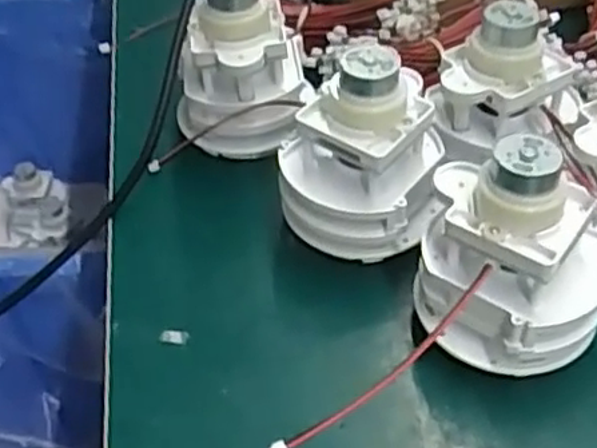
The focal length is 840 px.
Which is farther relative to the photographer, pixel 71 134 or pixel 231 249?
pixel 71 134

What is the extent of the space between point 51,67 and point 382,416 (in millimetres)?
721

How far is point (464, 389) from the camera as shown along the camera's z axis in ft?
1.060

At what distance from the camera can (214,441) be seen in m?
0.313

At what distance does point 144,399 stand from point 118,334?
0.036m

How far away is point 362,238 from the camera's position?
34.9 centimetres

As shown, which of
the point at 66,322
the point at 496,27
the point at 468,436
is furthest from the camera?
the point at 66,322

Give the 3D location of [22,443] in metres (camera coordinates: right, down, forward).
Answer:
(-0.222, 0.175, 0.690)

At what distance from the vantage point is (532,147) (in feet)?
0.943

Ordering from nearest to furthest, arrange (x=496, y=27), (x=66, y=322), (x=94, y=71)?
(x=496, y=27) → (x=66, y=322) → (x=94, y=71)

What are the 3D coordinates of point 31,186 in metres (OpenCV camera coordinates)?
(-0.316, -0.045, 1.000)

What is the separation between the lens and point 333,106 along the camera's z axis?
342 mm

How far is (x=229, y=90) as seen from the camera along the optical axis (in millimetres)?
402

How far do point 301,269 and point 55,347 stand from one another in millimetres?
352

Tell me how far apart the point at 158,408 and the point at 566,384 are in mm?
157

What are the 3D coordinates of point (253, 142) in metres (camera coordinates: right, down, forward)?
(-0.022, -0.040, 0.408)

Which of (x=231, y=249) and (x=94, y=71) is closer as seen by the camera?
(x=231, y=249)

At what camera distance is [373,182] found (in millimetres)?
344

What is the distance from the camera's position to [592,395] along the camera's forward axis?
1.061 feet

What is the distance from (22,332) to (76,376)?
6.7 cm

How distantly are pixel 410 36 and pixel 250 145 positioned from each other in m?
0.103

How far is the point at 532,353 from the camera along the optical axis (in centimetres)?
30.5

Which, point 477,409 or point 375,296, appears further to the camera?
point 375,296
